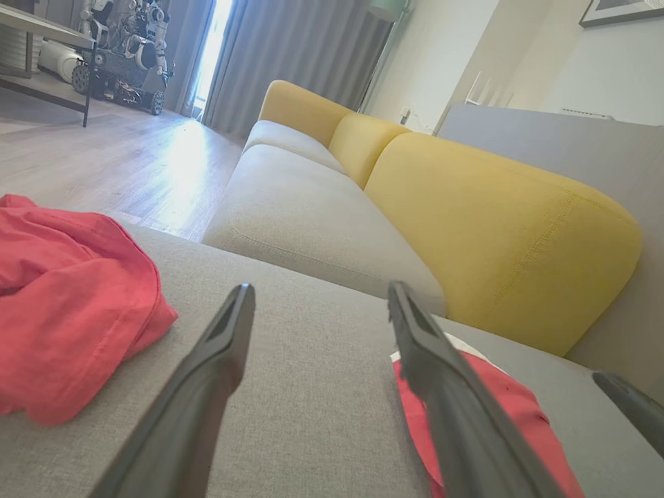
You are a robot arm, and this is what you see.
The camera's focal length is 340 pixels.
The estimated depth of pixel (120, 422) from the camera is 0.202 meters.
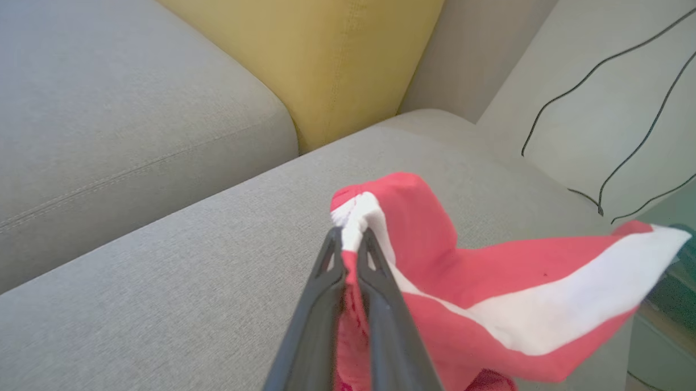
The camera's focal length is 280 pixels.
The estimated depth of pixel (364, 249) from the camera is 0.089 meters.
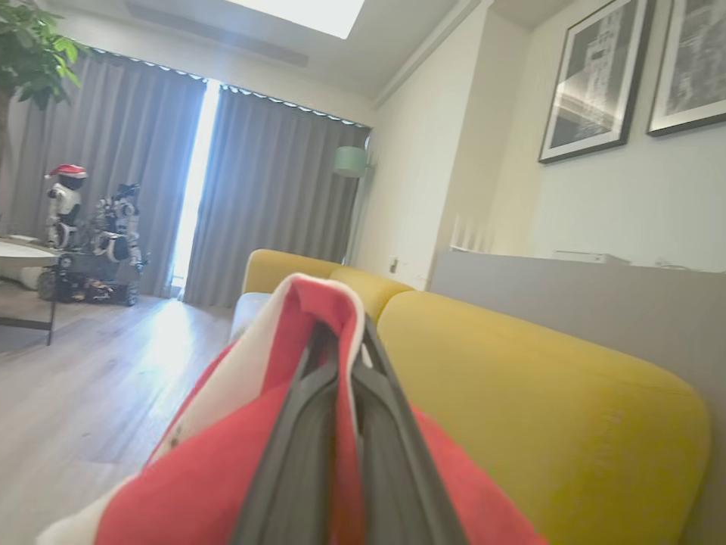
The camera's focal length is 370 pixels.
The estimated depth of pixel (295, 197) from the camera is 3.719 meters.
